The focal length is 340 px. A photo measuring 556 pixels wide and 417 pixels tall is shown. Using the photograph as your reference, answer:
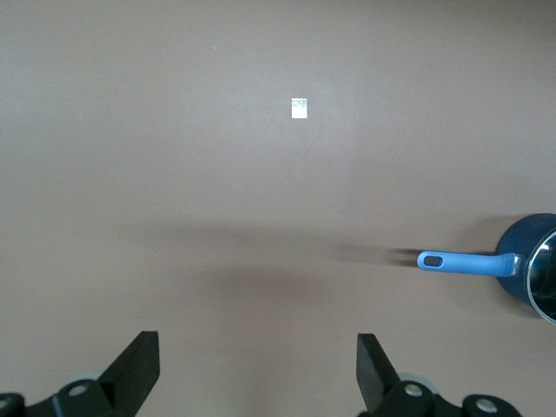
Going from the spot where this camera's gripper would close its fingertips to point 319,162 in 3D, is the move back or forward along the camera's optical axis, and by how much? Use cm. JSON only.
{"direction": "forward", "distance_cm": 38.5}

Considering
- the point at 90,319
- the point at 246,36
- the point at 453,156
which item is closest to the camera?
the point at 246,36

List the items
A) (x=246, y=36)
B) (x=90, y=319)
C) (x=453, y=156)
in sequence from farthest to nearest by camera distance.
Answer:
(x=90, y=319) → (x=453, y=156) → (x=246, y=36)

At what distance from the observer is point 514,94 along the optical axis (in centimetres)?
53.6

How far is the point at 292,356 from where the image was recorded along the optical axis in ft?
1.987

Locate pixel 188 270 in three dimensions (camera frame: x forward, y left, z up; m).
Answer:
(0.576, 0.159, -0.100)

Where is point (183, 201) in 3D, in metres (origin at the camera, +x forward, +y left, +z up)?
(0.556, 0.160, 0.017)

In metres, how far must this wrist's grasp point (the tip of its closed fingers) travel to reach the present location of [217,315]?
0.454

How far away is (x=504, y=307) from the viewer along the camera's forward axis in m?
0.598

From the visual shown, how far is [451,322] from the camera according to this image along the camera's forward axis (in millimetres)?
601

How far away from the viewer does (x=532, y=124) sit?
1.787 ft

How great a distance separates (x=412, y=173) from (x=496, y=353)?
0.373m

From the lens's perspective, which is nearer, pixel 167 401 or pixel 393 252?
pixel 393 252

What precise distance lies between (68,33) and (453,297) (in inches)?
30.08

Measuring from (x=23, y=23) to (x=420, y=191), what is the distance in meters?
0.672

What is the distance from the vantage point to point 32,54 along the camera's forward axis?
0.514 meters

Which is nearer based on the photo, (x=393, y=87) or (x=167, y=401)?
(x=393, y=87)

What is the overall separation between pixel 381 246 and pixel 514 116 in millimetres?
300

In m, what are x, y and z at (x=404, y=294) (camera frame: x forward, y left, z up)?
(0.590, -0.217, -0.144)

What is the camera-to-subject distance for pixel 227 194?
1.822 feet

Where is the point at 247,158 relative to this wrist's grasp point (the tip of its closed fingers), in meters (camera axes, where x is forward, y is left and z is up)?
(0.382, 0.044, 0.149)

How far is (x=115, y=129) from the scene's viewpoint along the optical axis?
21.06 inches

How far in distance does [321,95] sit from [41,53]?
43.7 cm

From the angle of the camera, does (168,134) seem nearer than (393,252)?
Yes

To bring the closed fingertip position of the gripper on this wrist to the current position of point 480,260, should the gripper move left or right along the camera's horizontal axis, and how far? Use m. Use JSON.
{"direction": "right", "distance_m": 0.298}

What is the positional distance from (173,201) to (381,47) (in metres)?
0.413

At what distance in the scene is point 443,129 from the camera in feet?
1.785
